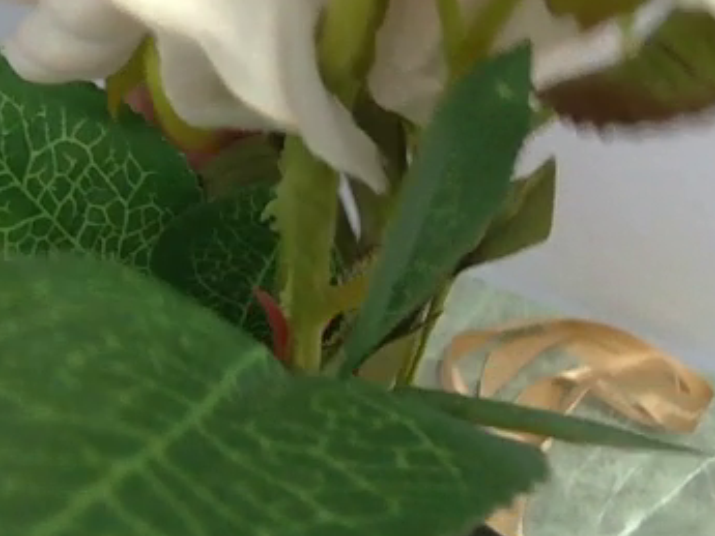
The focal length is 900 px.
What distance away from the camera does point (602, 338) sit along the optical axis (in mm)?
546

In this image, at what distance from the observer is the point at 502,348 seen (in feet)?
1.718

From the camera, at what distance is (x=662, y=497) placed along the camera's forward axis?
0.521m

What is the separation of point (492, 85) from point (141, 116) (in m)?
0.053

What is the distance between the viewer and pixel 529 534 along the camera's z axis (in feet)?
1.593

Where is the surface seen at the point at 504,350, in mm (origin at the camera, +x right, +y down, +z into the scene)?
(85, 48, 523)

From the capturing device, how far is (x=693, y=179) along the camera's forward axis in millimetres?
455

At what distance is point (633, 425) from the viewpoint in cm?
53.1

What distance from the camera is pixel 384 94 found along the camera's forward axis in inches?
3.97

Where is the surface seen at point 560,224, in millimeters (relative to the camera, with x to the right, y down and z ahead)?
(114, -25, 509)

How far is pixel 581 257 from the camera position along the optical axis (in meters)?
0.525

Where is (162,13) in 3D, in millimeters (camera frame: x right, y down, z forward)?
(-20, -26, 91)

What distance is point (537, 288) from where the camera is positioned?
0.556m
